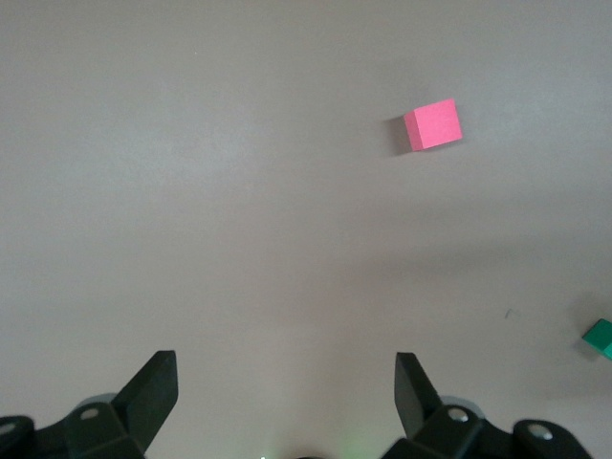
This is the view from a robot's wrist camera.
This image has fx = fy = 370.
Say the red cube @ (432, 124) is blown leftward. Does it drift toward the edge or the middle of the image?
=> the middle
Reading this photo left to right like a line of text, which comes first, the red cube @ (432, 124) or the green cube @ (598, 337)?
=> the red cube
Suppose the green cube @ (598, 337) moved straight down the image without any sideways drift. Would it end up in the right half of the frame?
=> yes
